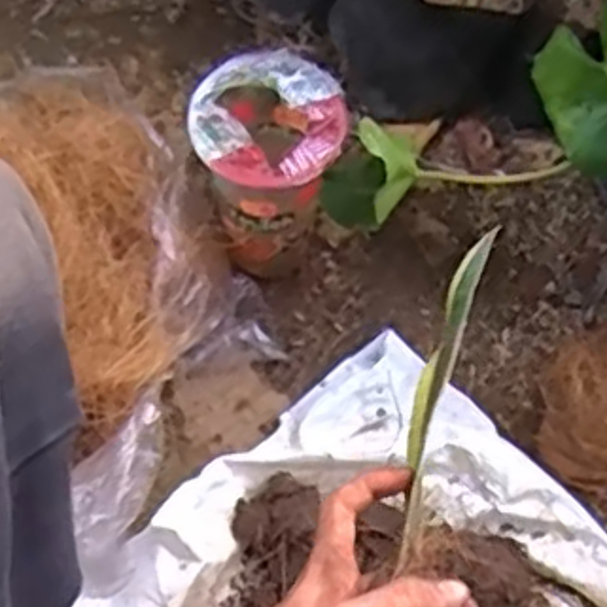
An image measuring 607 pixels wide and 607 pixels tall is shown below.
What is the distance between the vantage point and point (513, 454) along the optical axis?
675 mm

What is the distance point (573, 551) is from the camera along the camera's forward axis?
2.184 ft

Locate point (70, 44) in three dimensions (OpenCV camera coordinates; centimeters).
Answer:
(-18.2, -20.2, 83.9)

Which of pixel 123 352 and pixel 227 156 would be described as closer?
pixel 123 352

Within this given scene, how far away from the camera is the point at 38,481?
36.7 centimetres

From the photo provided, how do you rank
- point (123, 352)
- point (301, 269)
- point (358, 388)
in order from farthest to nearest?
point (301, 269) → point (358, 388) → point (123, 352)

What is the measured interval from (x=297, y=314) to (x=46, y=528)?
390 millimetres

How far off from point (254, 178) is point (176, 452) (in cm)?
20.3

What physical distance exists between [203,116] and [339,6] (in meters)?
0.217

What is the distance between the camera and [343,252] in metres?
0.770

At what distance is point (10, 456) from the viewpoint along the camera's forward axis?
0.360 metres

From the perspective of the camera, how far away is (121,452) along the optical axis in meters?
0.613

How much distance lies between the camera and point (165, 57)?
84.4 centimetres

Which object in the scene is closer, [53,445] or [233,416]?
[53,445]

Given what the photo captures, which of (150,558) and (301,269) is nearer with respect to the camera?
(150,558)

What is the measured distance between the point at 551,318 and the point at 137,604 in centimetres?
35.2

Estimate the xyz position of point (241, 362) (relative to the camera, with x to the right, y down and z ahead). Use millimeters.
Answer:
(-43, 41, 722)

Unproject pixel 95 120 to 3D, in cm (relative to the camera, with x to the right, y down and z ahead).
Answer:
(-12.1, -10.6, 62.1)

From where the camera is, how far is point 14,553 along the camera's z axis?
14.59 inches

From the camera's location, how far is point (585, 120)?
0.637 metres

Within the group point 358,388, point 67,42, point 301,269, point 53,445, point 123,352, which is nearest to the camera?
point 53,445

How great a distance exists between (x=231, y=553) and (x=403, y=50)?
0.369m

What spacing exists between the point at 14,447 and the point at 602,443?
0.410 m
